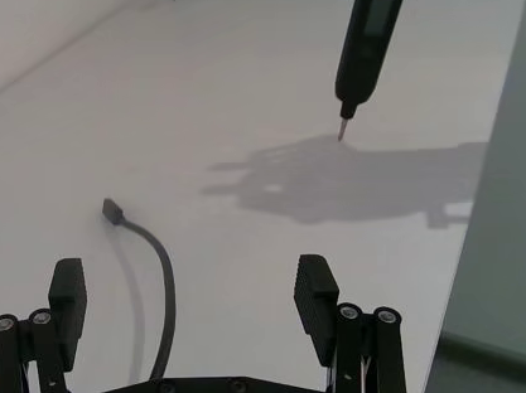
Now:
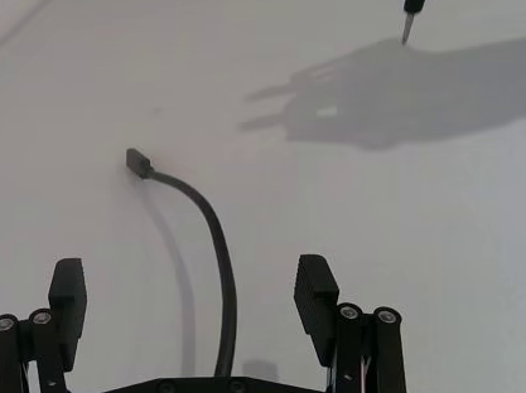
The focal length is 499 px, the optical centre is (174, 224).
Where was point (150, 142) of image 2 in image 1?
[122, 195]
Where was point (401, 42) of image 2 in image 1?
[338, 139]
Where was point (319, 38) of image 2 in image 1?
[276, 126]
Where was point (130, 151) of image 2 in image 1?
[107, 201]
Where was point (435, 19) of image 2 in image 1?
[369, 123]
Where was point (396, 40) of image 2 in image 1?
[334, 137]
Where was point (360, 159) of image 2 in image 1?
[292, 229]
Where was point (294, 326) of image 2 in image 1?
[220, 357]
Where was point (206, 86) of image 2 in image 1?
[178, 154]
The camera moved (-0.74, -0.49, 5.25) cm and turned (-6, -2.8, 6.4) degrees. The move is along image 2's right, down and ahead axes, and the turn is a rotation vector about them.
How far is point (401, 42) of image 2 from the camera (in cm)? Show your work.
Match in image 1: (338, 139)
Lens distortion: small
With the camera's turn undone = (338, 139) rotated by (6, 2.8, -6.4) degrees = (356, 62)
Parallax in x = 356 - 401 = -45 px
Pixels from centre = 356 - 174 = 182 px
Depth = (focal length · move right - pixels from centre · move ahead) / parallax = (499 · (-0.74) - 182 · 5.25) / (-45) = (-369.26 - 955.5) / (-45) = -1324.76 / (-45) = 29.4 cm
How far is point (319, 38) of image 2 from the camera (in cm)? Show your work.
Match in image 1: (276, 126)
Lens distortion: small
With the camera's turn undone = (276, 126) rotated by (6, 2.8, -6.4) degrees = (290, 56)
Parallax in x = 290 - 319 = -29 px
Pixels from centre = 290 - 174 = 116 px
Depth = (focal length · move right - pixels from centre · move ahead) / parallax = (499 · (-0.74) - 116 · 5.25) / (-29) = (-369.26 - 609) / (-29) = -978.26 / (-29) = 33.7 cm
